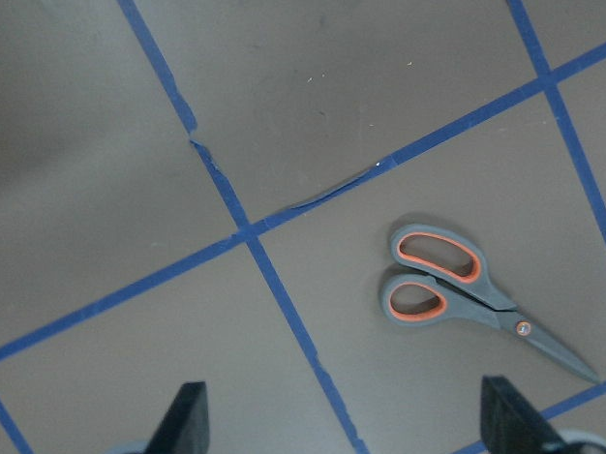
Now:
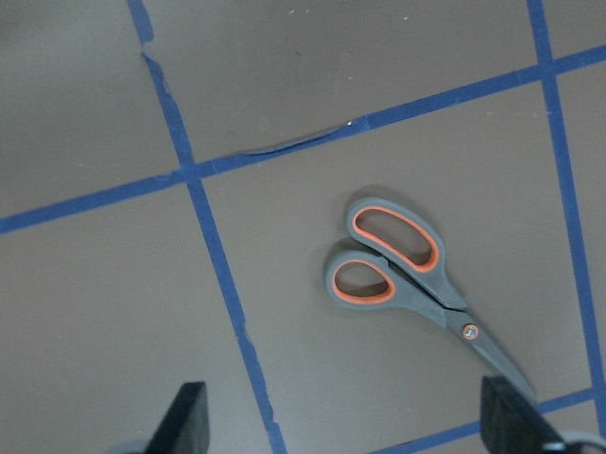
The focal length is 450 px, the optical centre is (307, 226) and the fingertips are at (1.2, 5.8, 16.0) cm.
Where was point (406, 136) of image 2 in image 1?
[430, 164]
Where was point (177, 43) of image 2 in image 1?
[218, 126]
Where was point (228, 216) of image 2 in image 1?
[287, 263]
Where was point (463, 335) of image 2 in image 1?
[517, 332]
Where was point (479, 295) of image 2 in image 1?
[525, 294]
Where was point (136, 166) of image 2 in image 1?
[201, 236]
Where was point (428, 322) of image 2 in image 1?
[483, 326]
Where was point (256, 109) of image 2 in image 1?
[294, 168]
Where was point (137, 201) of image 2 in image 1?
[207, 266]
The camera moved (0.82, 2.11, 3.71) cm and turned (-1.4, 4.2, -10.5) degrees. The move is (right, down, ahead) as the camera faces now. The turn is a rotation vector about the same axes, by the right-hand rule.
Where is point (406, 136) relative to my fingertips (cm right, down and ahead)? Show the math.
In image 1: (430, 164)
Lens distortion: small
Without the rotation = (430, 164) rotated by (1.4, -4.2, 10.5) degrees = (406, 174)
Disparity in y = 174 - 136 = 38 px
Pixels from centre = 174 - 226 = -52 px
Depth = (focal length × move down - pixels from centre × move ahead) / disparity = (450 × 2.11 - (-52) × 3.71) / 38 = (949.5 - (-192.92)) / 38 = 1142.42 / 38 = 30.1 cm
Right of the camera = (x - centre x) × depth / focal length = (406 - 307) × 30.1 / 450 = 6.6 cm
Down from the camera = (y - centre y) × depth / focal length = (136 - 226) × 30.1 / 450 = -6.0 cm
Offset = (right, down, depth) - fingertips = (6.6, -6.0, 30.1) - (1.2, 5.8, 16.0) = (5.4, -11.8, 14.1) cm
Between the fingers? no
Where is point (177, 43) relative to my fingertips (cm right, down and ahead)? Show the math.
In image 1: (218, 126)
Lens distortion: small
Without the rotation = (218, 126) rotated by (1.4, -4.2, 10.5) degrees = (204, 95)
Disparity in y = 95 - 43 = 52 px
Pixels from centre = 95 - 226 = -131 px
Depth = (focal length × move down - pixels from centre × move ahead) / disparity = (450 × 2.11 - (-131) × 3.71) / 52 = (949.5 - (-486.01)) / 52 = 1435.51 / 52 = 27.6 cm
Right of the camera = (x - centre x) × depth / focal length = (177 - 307) × 27.6 / 450 = -8.0 cm
Down from the camera = (y - centre y) × depth / focal length = (43 - 226) × 27.6 / 450 = -11.2 cm
Offset = (right, down, depth) - fingertips = (-8.0, -11.2, 27.6) - (1.2, 5.8, 16.0) = (-9.2, -17.0, 11.6) cm
Between the fingers? no
